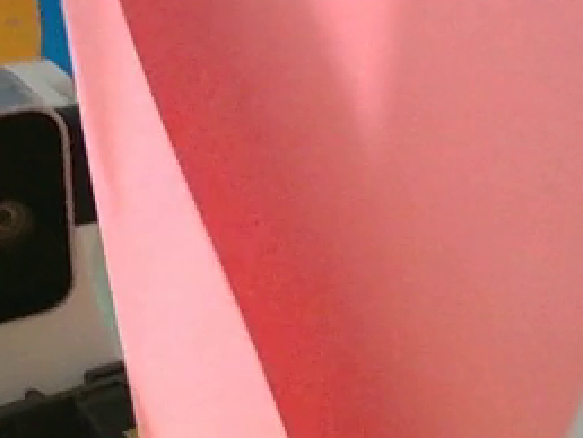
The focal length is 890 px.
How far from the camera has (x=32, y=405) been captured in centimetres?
15.9

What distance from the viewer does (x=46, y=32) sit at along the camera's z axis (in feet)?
2.198

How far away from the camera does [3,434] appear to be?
0.155 meters

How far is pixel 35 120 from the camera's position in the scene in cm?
14.7

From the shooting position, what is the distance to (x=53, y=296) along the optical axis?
16.5 centimetres

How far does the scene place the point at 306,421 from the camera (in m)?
0.089

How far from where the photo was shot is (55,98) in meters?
0.151

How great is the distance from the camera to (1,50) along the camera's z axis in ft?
2.169

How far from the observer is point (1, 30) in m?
0.659
